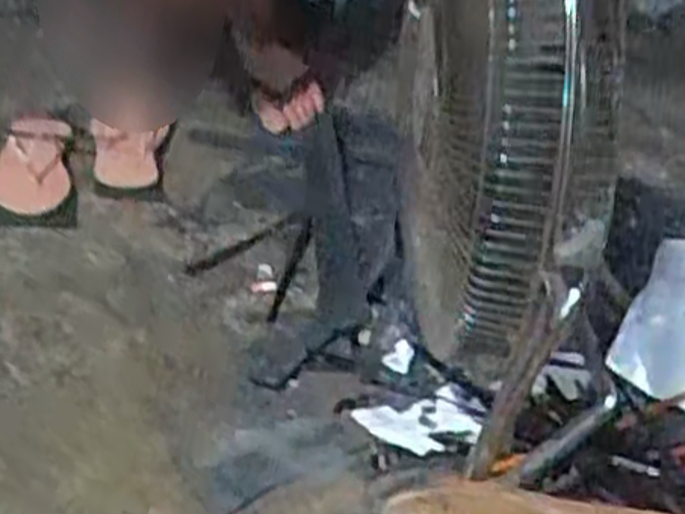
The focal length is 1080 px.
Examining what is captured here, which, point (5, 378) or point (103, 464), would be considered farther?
point (5, 378)

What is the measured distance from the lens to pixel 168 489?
81.4 cm

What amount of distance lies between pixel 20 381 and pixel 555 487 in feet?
1.489

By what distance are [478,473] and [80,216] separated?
1.988 feet

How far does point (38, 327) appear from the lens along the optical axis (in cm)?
98.6

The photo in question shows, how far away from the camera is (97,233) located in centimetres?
116.4

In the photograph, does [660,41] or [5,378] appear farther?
[660,41]

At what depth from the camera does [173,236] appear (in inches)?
45.65

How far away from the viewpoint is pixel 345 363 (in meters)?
0.974

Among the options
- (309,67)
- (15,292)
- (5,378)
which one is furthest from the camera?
(309,67)

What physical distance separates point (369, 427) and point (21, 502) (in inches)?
11.30

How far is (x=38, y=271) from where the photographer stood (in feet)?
3.572

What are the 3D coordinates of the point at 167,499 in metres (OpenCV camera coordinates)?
(-0.133, 0.184, 0.807)

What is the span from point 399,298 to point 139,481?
1.107 feet

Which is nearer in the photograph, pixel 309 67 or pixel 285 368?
pixel 285 368

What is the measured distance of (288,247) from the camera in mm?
1143

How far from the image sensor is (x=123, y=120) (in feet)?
5.409

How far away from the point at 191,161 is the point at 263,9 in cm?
33.7

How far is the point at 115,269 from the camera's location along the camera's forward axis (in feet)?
3.566

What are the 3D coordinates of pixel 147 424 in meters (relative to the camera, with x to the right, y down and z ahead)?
(-0.159, 0.136, 0.871)

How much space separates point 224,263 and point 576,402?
14.85 inches

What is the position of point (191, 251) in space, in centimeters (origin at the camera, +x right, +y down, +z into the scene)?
(-15.9, -0.6, 112.6)

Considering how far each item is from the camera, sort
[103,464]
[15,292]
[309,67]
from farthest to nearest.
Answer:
[309,67]
[15,292]
[103,464]
